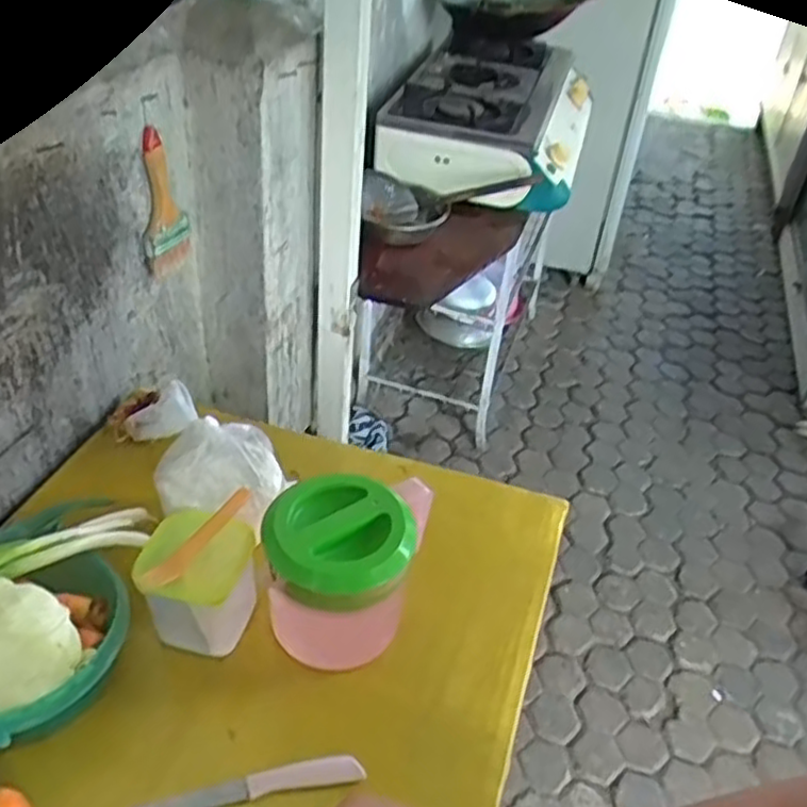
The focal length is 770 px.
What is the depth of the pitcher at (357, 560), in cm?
74.1
